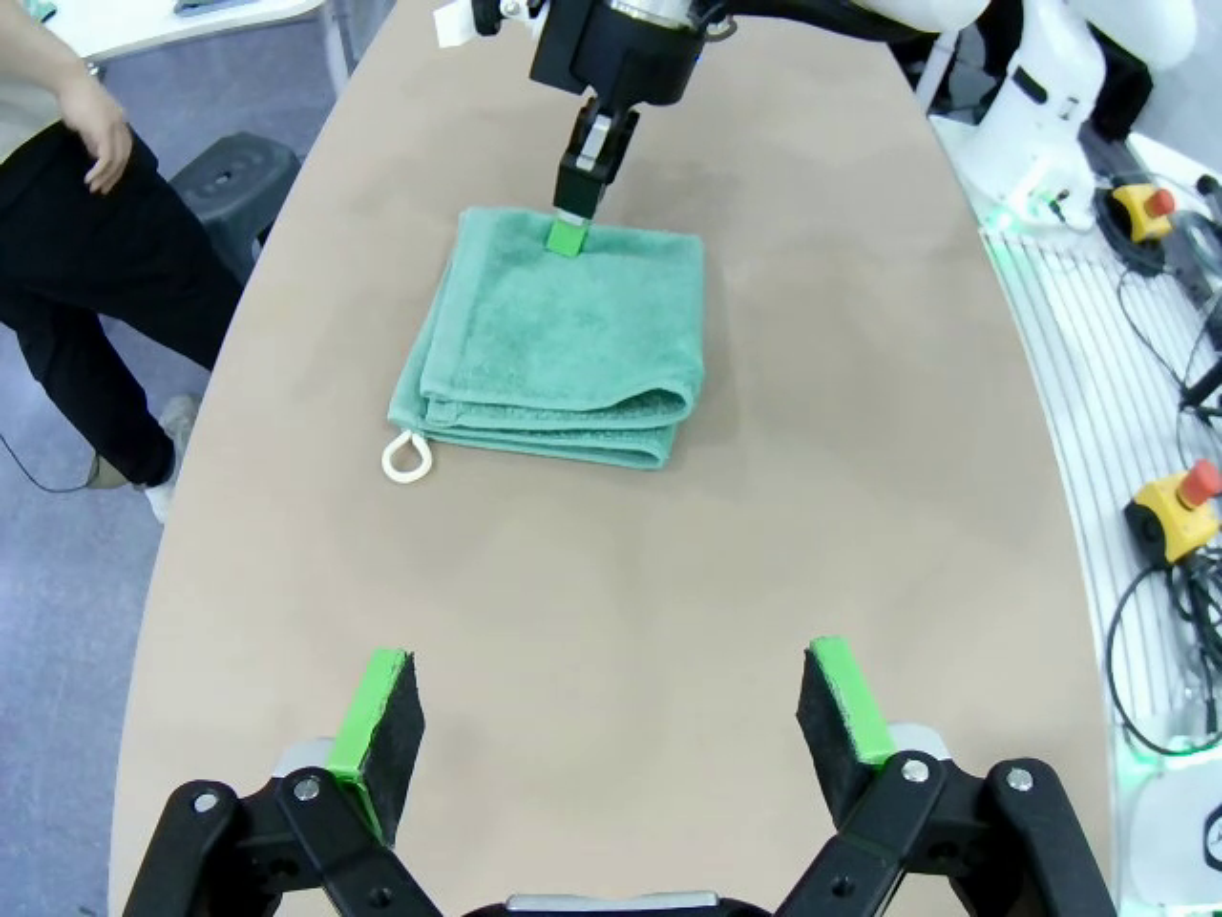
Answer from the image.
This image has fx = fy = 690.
Camera distance of the sea green towel near column 545, row 354, in m? Roughly is fine. Number only.

0.42

I'd like to know the width of the sea green towel near column 545, row 354. (in m) Roughly is fine. Number only.

0.17

